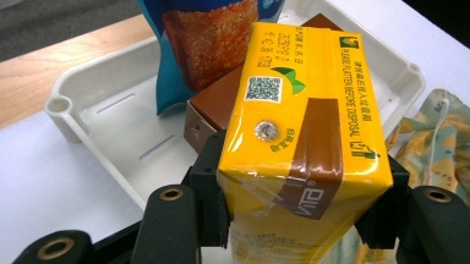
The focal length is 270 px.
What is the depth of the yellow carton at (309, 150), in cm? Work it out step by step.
Actual size ≈ 4.2 cm
Endpoints: (225, 141), (387, 160)
Apparent size = √((387 - 225)² + (160 - 141)²) = 163 px
Depth = focal length × actual size / apparent size = 270 × 4.2 / 163 = 7.0 cm
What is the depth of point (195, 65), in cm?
19.9
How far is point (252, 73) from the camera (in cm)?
8.2
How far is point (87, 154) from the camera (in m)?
0.202
